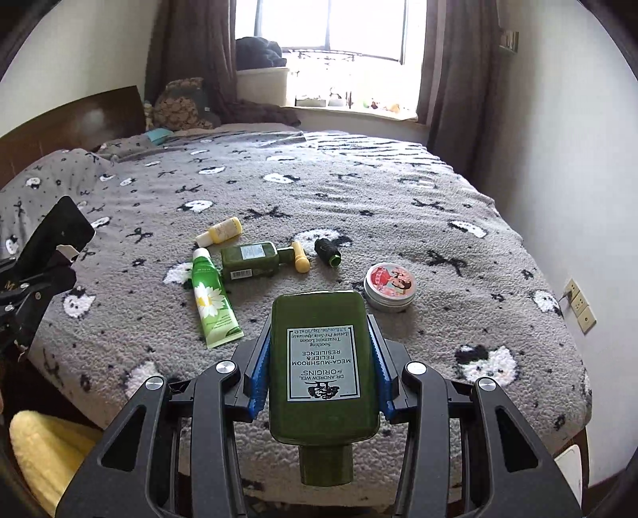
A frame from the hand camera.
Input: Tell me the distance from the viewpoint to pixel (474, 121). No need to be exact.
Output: 1.16 m
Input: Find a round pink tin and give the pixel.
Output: (391, 285)
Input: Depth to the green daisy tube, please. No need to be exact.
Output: 0.29 m
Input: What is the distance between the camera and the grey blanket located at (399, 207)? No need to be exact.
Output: 0.51 m
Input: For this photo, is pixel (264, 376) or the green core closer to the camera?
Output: I don't see any green core in this image.
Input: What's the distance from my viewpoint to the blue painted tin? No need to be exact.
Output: This photo doesn't show any blue painted tin.
